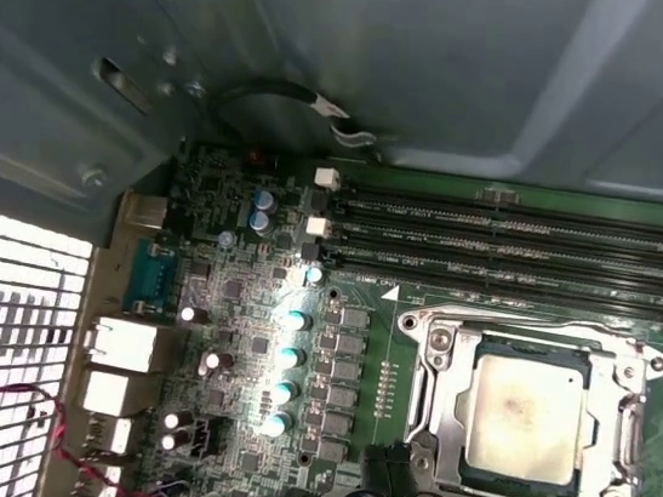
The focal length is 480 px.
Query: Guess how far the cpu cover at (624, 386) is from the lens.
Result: 16.9 centimetres
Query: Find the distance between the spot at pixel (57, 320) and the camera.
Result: 16.4 centimetres
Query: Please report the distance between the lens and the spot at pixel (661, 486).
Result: 16.7 centimetres
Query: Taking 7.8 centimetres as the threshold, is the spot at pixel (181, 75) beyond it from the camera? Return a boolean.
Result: true
